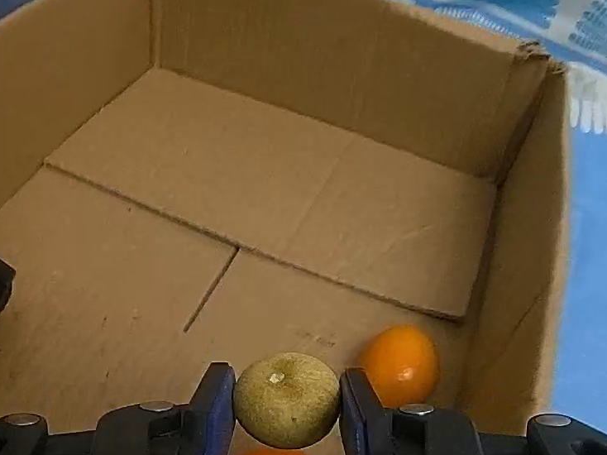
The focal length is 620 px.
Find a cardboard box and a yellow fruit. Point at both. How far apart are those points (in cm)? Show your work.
Cardboard box: at (209, 157), depth ~ 38.6 cm
Yellow fruit: at (287, 396), depth ~ 13.0 cm
Gap in the image plane ~ 9.8 cm
Depth gap = 38.6 - 13.0 = 25.6 cm
Straight-line distance = sqrt(gap in the image plane**2 + depth gap**2) = sqrt(9.8**2 + 25.6**2) = 27.4 cm
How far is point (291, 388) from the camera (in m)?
0.131
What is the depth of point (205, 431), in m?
0.103
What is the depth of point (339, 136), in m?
0.417
